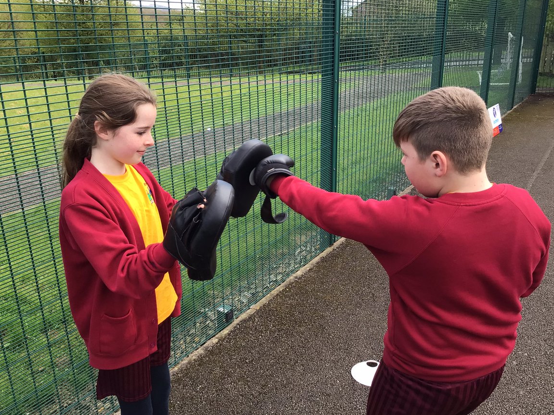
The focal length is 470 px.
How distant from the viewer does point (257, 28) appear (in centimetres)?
314

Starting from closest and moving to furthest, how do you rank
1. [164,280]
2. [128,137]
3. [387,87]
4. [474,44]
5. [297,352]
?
[128,137]
[164,280]
[297,352]
[387,87]
[474,44]

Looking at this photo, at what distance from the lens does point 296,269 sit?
4.28 metres

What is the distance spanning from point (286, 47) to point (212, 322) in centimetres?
208

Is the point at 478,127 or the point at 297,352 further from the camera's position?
the point at 297,352

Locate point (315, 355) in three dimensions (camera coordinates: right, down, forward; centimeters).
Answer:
(27, 100, 317)

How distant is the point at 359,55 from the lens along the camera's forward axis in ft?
14.5

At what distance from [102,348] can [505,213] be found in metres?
1.47

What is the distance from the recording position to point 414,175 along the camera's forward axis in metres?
1.55

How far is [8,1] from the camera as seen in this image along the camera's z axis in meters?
1.86

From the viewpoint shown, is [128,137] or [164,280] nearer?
[128,137]

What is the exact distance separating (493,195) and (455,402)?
0.75m

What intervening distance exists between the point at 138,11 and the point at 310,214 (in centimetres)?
149

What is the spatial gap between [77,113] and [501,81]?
429 inches

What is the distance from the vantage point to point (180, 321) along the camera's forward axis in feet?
10.2

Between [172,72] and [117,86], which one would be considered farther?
[172,72]

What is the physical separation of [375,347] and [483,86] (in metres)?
7.42

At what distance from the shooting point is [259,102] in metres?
3.39

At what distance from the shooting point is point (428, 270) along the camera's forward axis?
147cm

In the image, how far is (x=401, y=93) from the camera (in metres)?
5.47

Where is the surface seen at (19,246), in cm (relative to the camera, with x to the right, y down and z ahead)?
(-118, 18, 215)

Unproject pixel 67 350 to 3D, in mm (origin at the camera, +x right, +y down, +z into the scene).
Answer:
(-1208, 825, 2702)

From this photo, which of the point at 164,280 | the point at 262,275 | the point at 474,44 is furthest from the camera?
the point at 474,44
